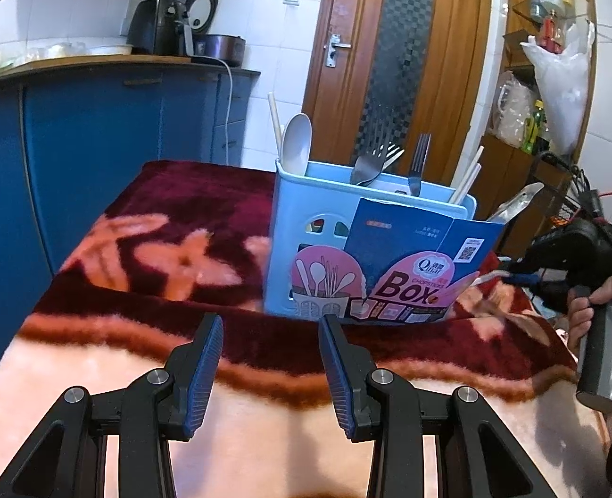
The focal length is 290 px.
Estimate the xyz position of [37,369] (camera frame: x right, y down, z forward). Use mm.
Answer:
(-174, 83, 117)

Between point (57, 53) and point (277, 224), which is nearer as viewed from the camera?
point (277, 224)

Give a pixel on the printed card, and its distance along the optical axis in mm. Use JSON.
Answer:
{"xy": [402, 262], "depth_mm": 195}

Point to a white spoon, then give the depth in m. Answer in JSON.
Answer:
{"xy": [297, 137], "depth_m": 0.210}

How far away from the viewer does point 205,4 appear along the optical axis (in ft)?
3.34

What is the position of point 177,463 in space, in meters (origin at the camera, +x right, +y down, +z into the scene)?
(-0.063, 0.114, 0.111)

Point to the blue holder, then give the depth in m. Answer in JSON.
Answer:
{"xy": [318, 253], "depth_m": 0.193}

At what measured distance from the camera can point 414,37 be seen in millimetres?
1080

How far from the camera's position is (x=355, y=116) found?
1.34 m

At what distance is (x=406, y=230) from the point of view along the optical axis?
180mm

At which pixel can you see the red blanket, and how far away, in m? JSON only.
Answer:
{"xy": [167, 224], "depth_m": 0.290}

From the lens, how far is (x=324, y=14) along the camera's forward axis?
1090 mm

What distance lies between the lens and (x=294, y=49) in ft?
4.04

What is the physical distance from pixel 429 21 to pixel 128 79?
53.82 inches

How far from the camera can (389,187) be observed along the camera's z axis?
0.25 m

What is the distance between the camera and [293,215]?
0.628ft

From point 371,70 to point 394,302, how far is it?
136.8 centimetres

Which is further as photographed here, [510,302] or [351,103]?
[351,103]

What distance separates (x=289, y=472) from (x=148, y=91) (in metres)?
0.87

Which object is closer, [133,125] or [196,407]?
[196,407]

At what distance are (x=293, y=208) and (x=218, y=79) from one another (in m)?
1.09
